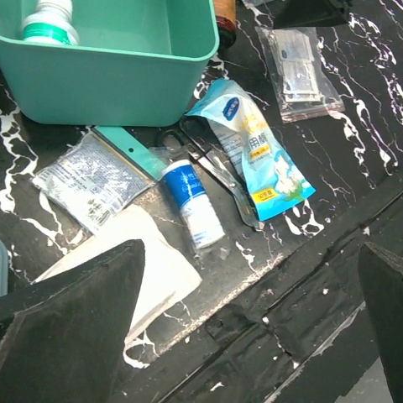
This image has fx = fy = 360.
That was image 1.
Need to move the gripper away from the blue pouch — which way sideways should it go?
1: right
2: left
2
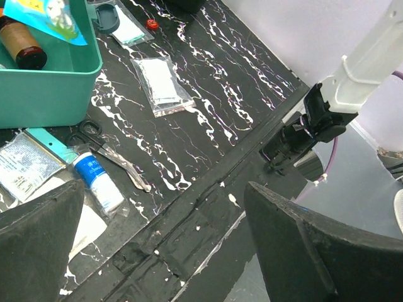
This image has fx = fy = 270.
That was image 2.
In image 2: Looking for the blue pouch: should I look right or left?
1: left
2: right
1
